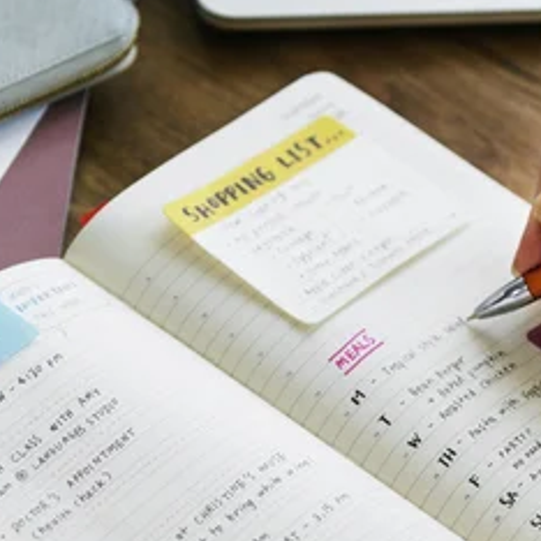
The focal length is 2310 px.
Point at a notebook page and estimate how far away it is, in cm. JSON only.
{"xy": [193, 539], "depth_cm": 65.4}
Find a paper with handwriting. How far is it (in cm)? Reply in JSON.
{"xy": [317, 218], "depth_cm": 74.3}
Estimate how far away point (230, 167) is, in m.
0.755
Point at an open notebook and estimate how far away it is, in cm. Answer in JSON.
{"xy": [299, 456], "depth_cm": 67.7}
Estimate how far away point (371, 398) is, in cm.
69.2
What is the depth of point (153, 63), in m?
0.814
